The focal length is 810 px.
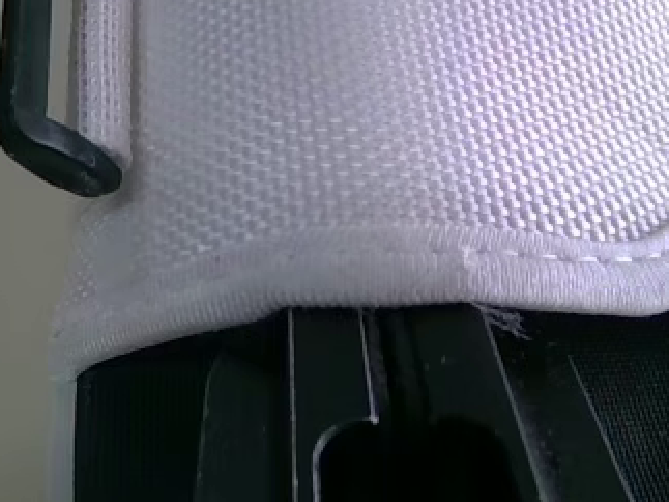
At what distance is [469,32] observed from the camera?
0.086 m

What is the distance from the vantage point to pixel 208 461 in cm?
6.5

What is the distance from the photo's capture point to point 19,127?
2.83 inches

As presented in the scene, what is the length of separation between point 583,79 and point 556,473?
0.041 m

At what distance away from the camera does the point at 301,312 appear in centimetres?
7.3

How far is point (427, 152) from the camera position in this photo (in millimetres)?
77

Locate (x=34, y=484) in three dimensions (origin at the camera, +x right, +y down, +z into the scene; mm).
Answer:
(-39, 30, 108)

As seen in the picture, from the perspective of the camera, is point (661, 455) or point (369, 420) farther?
point (661, 455)

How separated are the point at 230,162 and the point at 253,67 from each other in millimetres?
12

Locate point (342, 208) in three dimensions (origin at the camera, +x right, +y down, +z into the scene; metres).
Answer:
(0.001, -0.004, 0.074)

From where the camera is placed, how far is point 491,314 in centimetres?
7.4

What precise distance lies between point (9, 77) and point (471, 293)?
0.155ft

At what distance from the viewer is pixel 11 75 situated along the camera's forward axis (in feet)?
0.245

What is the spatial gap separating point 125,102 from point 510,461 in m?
0.053

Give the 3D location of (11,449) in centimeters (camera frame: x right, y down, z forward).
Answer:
(-4.3, 2.6, 10.9)

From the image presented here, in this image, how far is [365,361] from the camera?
0.226ft

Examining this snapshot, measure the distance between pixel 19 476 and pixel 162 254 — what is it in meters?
0.049

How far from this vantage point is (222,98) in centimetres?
8.4
